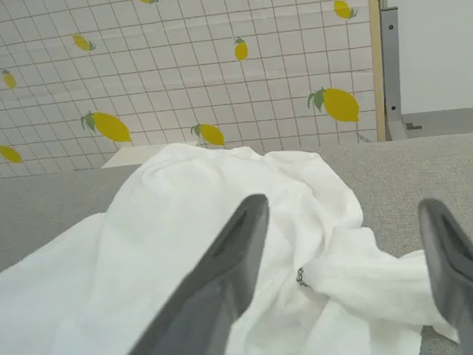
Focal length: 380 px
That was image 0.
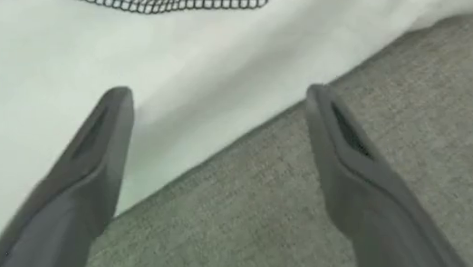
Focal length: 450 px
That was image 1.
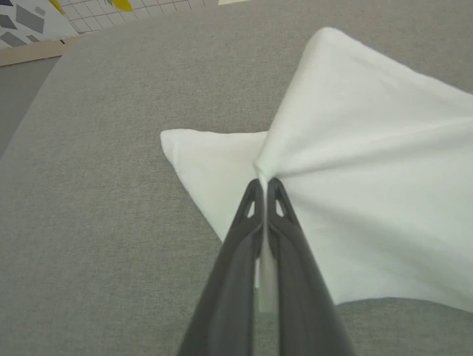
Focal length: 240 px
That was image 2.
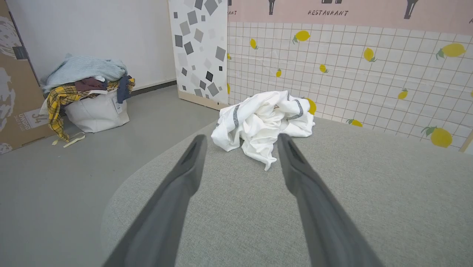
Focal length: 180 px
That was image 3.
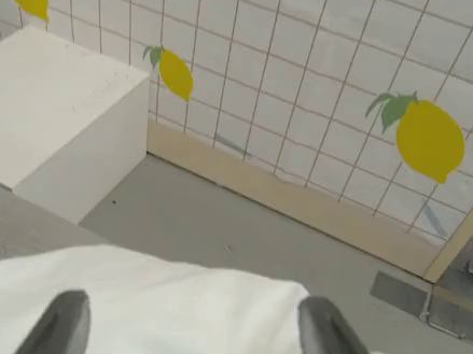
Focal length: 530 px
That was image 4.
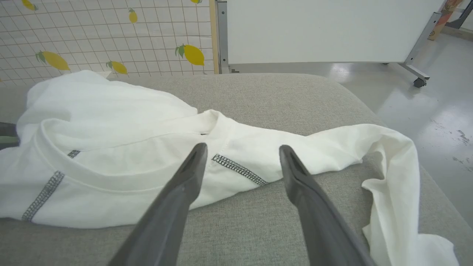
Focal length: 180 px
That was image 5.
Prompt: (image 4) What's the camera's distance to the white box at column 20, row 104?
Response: The estimated depth of the white box at column 20, row 104 from the camera is 67.9cm.

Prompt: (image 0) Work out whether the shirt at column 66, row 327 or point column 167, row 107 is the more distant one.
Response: Of the shirt at column 66, row 327 and point column 167, row 107, the camera is farther from point column 167, row 107.

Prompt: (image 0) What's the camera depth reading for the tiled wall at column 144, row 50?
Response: The tiled wall at column 144, row 50 has a depth from the camera of 91.8cm.

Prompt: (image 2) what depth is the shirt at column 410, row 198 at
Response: The distance from the camera to the shirt at column 410, row 198 is 13.9cm.

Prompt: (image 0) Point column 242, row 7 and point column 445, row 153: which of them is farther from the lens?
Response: Checking point column 242, row 7 against point column 445, row 153, the farther from the camera turns out to be point column 242, row 7.

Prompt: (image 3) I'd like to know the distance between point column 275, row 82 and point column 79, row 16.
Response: The straight-line distance between point column 275, row 82 and point column 79, row 16 is 141.2cm.

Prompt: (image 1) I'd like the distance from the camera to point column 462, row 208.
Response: Looking through the camera, point column 462, row 208 is about 12.4cm away.

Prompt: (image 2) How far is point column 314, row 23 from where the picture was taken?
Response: From where the picture was taken, point column 314, row 23 is about 25.4cm away.

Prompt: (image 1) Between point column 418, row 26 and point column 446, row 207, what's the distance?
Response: The distance separating point column 418, row 26 and point column 446, row 207 is roughly 5.1cm.

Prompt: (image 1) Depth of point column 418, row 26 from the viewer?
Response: Relative to the camera, point column 418, row 26 sits at a depth of 13.2cm.

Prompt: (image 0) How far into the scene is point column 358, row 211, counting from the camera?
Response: Measured from the camera, point column 358, row 211 is 26.7cm away.

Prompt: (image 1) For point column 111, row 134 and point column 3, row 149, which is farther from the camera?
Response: Of point column 111, row 134 and point column 3, row 149, the more remote from the camera is point column 3, row 149.

